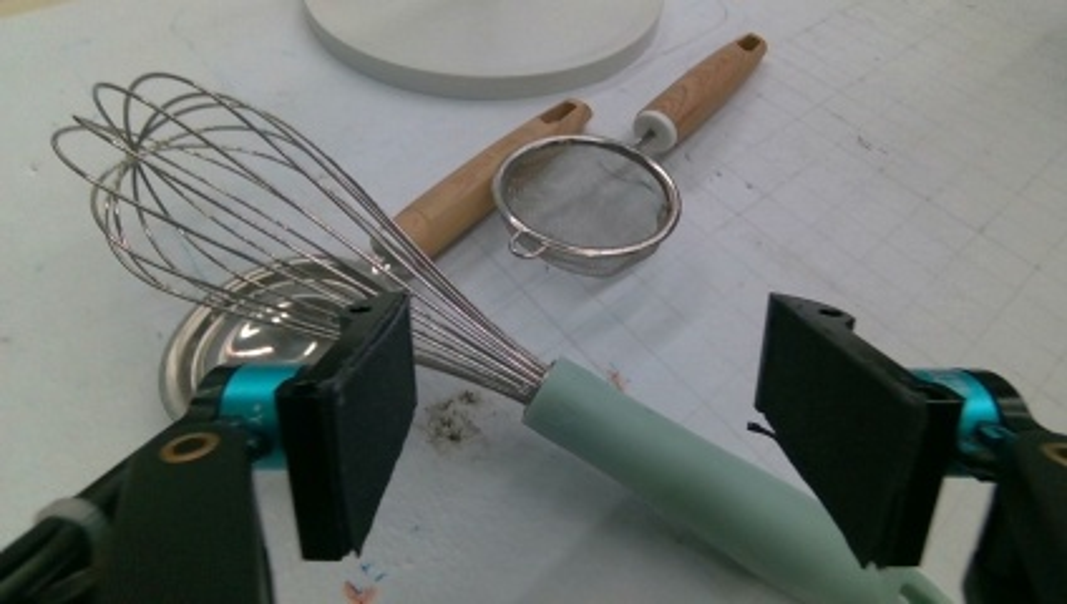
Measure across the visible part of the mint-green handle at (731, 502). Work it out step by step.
Actual span ≈ 2.4 cm
Edge pixels: (707, 543), (754, 466)
Span in pixels = √((754 - 707)² + (543 - 466)²) = 90 px
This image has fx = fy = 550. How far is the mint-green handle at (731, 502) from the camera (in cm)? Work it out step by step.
Distance from the camera = focal length · actual span / span in pixels = 550 · 2.4 / 90 = 14.7 cm
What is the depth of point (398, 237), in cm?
19.5
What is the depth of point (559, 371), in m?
0.151
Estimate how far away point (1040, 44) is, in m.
0.330
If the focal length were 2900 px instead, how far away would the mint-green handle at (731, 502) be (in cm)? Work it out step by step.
Distance from the camera = focal length · actual span / span in pixels = 2900 · 2.4 / 90 = 77.3 cm
